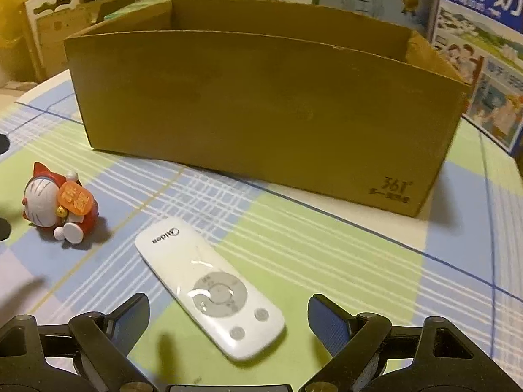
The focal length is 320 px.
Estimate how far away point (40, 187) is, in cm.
20.8
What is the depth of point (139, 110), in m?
0.26
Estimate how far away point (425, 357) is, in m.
0.06
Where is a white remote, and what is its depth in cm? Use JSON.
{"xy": [228, 307], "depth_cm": 17.7}
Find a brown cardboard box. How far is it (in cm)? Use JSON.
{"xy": [338, 103], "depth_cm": 20.0}
